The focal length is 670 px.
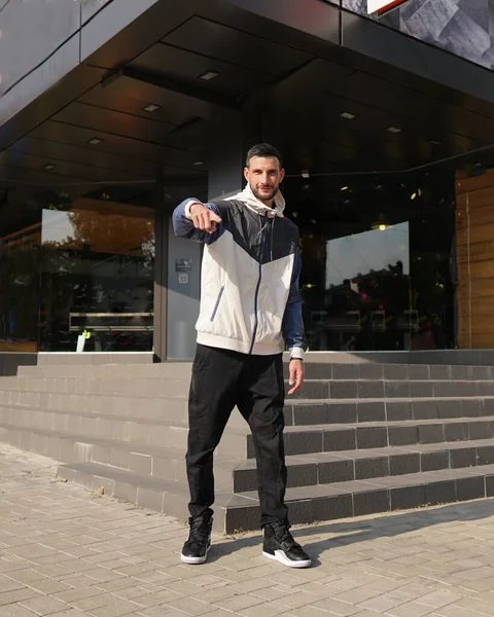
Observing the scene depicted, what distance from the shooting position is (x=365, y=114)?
374 inches

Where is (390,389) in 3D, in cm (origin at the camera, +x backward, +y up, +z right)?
(-731, -88, 156)

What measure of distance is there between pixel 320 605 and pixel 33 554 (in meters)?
1.68

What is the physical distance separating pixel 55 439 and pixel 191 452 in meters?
3.77

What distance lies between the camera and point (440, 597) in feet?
10.3

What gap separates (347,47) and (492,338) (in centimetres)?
702

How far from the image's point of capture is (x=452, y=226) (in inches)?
519

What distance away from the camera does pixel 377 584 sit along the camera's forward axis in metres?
3.31

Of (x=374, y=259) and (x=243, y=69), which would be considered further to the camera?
(x=374, y=259)

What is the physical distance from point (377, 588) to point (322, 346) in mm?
8847

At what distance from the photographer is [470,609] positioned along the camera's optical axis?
299 centimetres

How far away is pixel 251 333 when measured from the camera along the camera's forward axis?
3.62 meters

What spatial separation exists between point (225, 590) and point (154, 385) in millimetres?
4223

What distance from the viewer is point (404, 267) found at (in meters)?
12.6

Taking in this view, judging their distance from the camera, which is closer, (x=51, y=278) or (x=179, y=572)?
(x=179, y=572)

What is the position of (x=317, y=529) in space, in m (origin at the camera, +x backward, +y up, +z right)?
(-4.42, -1.45, 0.46)

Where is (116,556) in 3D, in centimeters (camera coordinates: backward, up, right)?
(-371, -137, -72)

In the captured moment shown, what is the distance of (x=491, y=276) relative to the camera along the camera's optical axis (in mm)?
12797

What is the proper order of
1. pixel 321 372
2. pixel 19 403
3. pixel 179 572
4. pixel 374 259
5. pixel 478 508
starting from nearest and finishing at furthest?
pixel 179 572, pixel 478 508, pixel 321 372, pixel 19 403, pixel 374 259

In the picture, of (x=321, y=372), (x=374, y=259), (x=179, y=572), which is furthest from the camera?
(x=374, y=259)

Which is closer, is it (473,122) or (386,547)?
(386,547)

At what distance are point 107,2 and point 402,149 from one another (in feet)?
18.0

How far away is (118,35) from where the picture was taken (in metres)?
7.41
